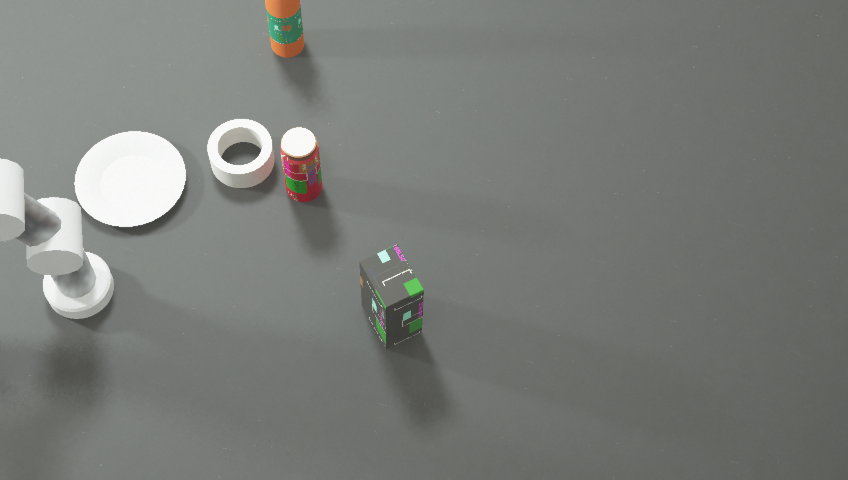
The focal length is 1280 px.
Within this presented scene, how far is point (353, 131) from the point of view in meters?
2.244

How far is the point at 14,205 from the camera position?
1781mm

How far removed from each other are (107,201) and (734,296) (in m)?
1.058

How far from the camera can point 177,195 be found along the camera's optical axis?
7.084ft

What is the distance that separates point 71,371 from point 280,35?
0.683m

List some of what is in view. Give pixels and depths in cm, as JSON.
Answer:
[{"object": "jar", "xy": [301, 164], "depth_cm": 206.1}]

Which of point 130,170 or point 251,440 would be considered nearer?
point 251,440

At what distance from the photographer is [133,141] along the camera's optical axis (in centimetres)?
221.1

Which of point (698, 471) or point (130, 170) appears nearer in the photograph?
point (698, 471)

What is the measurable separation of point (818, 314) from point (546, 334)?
1.475 ft

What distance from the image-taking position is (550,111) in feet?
7.455

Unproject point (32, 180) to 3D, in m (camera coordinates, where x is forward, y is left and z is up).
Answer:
(2.185, 0.666, 0.101)

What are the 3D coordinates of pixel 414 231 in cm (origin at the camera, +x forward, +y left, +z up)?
(215.6, 1.6, 1.4)

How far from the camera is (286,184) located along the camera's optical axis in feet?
7.046

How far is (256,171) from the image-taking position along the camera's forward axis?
215.6cm

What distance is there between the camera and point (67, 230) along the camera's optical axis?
1898 millimetres

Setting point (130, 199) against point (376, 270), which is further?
point (130, 199)

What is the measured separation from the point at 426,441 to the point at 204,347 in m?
0.387
